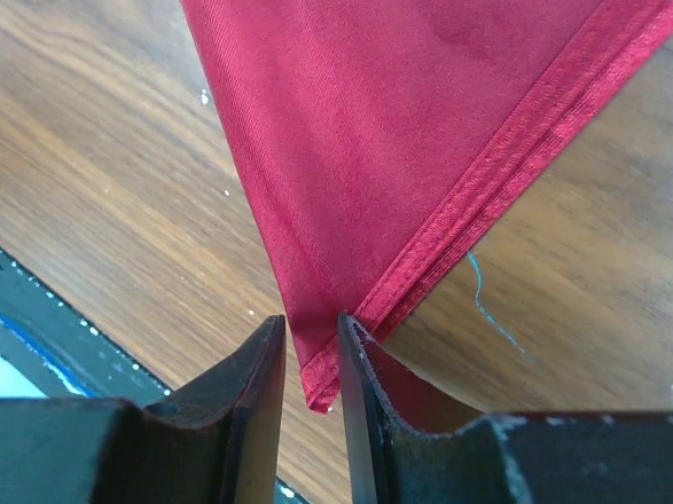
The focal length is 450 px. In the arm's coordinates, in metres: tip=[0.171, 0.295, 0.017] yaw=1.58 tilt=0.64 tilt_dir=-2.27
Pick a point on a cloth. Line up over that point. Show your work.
Cloth: at (391, 115)
Spot straight below the gripper: (315, 320)
Gap right in the picture ≈ 0.022 m
Gap up in the picture ≈ 0.068 m
Picture right, in the arm's axes = (cos(yaw), sin(yaw)) = (cos(1.58), sin(1.58)) = (-0.009, 1.000)
Picture up, in the arm's axes = (-sin(yaw), cos(yaw)) = (-1.000, -0.009)
Move = gap right · picture right + gap up · picture up = 0.022 · (-0.009, 1.000) + 0.068 · (-1.000, -0.009) = (-0.068, 0.021) m
Goal = tip + move = (0.171, 0.295) + (-0.068, 0.021) = (0.103, 0.316) m
Distance to move = √((-0.068)² + 0.021²) = 0.071 m
Lined up already (within 0.02 m)? 0.071 ≥ 0.02, so no
